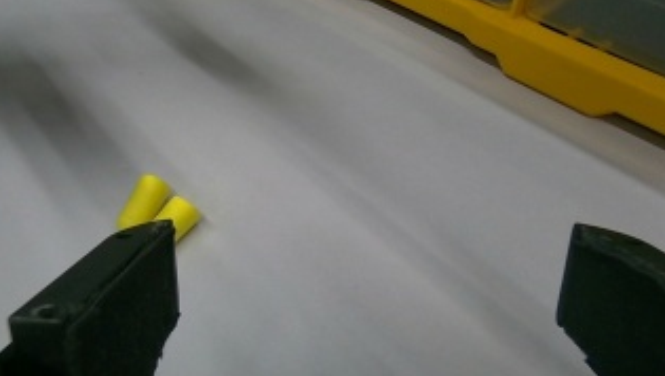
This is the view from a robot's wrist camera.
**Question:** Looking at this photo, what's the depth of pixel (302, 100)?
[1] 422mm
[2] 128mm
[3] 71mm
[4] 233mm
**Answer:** 4

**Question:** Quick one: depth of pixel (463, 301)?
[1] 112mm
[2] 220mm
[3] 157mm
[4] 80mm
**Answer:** 3

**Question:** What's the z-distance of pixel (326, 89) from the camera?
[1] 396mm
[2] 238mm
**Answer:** 2

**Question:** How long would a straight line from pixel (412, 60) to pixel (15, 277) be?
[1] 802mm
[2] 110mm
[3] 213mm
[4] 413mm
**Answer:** 3

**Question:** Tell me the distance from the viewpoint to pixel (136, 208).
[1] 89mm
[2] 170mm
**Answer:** 2

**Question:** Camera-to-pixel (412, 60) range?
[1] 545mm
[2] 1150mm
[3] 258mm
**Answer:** 3

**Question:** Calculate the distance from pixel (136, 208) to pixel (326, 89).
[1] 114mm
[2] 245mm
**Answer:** 1

